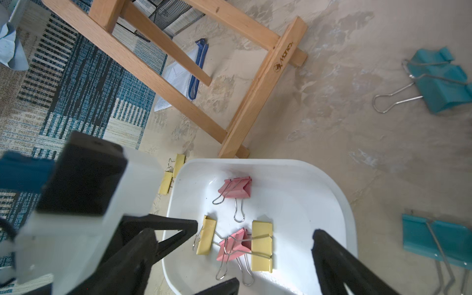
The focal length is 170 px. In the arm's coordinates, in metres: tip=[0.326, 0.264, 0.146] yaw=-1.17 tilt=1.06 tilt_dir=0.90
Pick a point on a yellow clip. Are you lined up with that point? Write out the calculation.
Yellow clip: at (261, 246)
Going straight down, the gripper lands at: (309, 232)
Error right in the picture ≈ -0.057 m
Error up in the picture ≈ -0.016 m
Picture right, in the arm's axes = (cos(yaw), sin(yaw)) = (cos(-1.17), sin(-1.17)) = (0.390, -0.921)
Picture up, in the arm's axes = (-sin(yaw), cos(yaw)) = (0.921, 0.390)
Move = error right × picture right + error up × picture up = -0.057 × (0.390, -0.921) + (-0.016) × (0.921, 0.390) = (-0.037, 0.046) m
New position = tip + move = (0.326, 0.264) + (-0.037, 0.046) = (0.289, 0.310) m
Length of the move = √((-0.037)² + 0.046²) = 0.059 m
Lined up (within 0.02 m)? 0.059 ≥ 0.02, so no
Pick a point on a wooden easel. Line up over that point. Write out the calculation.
Wooden easel: at (95, 25)
Going straight down, the gripper lands at: (309, 232)
Error right in the picture ≈ -0.114 m
Error up in the picture ≈ 0.183 m
Picture right, in the arm's axes = (cos(yaw), sin(yaw)) = (cos(-1.17), sin(-1.17)) = (0.390, -0.921)
Picture up, in the arm's axes = (-sin(yaw), cos(yaw)) = (0.921, 0.390)
Move = error right × picture right + error up × picture up = -0.114 × (0.390, -0.921) + 0.183 × (0.921, 0.390) = (0.124, 0.176) m
New position = tip + move = (0.326, 0.264) + (0.124, 0.176) = (0.450, 0.440) m
Length of the move = √(0.124² + 0.176²) = 0.215 m
Lined up already (within 0.02 m)? 0.215 ≥ 0.02, so no
